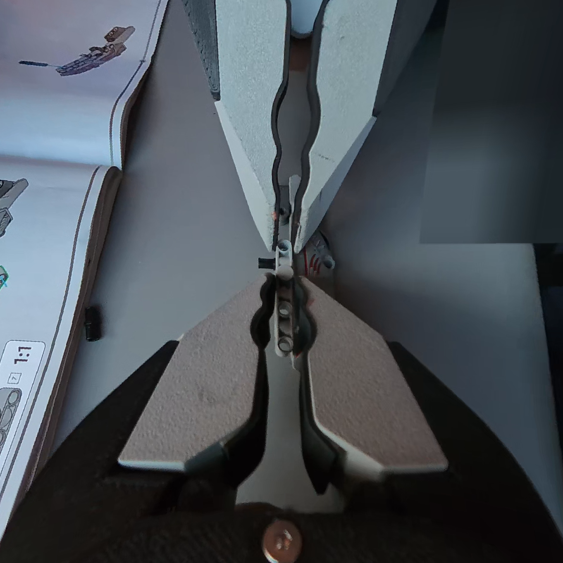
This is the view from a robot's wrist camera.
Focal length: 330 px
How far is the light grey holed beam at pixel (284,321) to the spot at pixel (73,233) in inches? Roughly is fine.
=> 4 inches
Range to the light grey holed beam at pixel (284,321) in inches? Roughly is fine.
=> 6 inches
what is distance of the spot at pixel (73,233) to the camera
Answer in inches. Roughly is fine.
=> 6 inches
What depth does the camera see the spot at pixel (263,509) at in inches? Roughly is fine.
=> 5 inches
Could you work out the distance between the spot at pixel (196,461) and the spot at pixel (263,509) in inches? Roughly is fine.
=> 4 inches
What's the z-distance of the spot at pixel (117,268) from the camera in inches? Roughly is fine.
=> 7 inches
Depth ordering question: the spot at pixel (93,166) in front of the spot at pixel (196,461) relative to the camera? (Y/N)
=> N
